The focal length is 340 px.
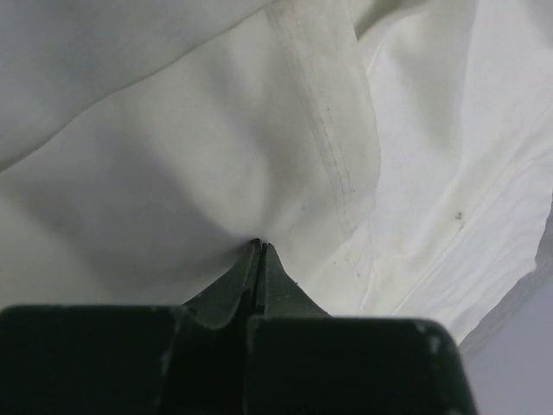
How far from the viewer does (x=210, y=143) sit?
122 mm

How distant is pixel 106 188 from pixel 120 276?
0.038m

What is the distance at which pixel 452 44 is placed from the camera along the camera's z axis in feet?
0.537

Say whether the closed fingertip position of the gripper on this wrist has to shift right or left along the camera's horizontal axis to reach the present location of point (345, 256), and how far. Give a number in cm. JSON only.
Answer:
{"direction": "right", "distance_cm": 4.7}

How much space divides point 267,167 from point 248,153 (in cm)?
1.1

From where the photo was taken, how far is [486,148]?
23.7 centimetres

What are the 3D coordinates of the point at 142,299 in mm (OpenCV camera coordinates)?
(-56, 38, 142)

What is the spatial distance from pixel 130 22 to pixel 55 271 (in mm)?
85

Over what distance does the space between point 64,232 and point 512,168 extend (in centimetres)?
31.2

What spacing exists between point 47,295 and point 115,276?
0.023m

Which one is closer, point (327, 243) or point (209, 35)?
point (209, 35)

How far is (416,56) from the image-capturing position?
15.7cm

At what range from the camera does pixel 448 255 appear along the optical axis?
27.3cm

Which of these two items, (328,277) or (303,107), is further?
(328,277)

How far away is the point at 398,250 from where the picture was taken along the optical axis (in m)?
0.233

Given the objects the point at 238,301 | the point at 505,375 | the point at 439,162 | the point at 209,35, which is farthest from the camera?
the point at 505,375

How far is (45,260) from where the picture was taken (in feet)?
0.369

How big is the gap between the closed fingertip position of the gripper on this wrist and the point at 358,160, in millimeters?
64

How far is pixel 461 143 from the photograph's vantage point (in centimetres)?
21.4

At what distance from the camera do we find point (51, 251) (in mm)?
112

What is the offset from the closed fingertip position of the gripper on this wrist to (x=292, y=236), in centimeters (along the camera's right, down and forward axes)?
(1.4, -0.5, 1.8)

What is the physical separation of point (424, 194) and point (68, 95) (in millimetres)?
198

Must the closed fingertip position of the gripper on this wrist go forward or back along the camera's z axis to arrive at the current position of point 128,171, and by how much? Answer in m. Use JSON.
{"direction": "back", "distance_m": 0.036}

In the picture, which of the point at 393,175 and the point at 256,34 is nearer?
the point at 256,34

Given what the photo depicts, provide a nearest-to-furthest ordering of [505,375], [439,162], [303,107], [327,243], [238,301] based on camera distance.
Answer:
[238,301]
[303,107]
[327,243]
[439,162]
[505,375]

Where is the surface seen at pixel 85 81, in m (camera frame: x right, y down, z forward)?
(-0.053, -0.036, 0.094)

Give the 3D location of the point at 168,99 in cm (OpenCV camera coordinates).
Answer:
(-3.5, -3.5, 10.8)
